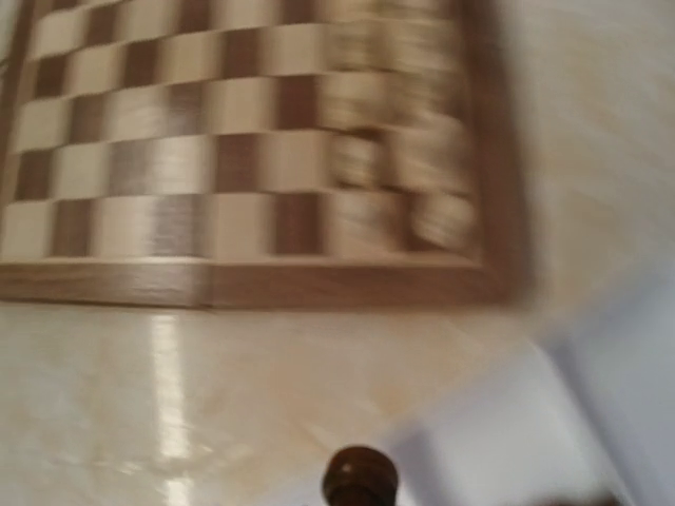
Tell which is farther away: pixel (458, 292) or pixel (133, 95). Of pixel (458, 292) and pixel (133, 95), the one with the larger depth is pixel (133, 95).
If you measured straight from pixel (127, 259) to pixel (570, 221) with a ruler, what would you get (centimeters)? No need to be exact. A string stretched from pixel (127, 259) to pixel (570, 221) would measure 22 centimeters.
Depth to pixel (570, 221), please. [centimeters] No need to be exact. The camera is separated from pixel (570, 221) by 26 centimeters.
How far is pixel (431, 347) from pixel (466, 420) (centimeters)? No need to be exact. Between pixel (431, 347) and pixel (466, 420), the distance is 4 centimeters.
